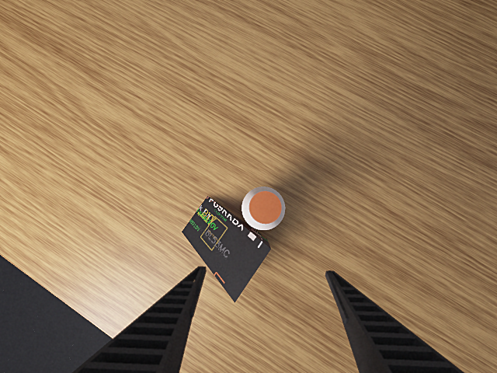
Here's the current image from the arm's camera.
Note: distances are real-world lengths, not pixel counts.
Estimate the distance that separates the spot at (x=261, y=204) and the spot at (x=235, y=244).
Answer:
101 mm
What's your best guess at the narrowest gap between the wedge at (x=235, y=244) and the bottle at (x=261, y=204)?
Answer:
9 mm
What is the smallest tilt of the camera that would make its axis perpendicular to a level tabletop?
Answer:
7°
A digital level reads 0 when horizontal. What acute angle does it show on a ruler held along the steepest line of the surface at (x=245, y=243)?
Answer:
37°
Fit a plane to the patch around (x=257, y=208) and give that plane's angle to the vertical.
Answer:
90°
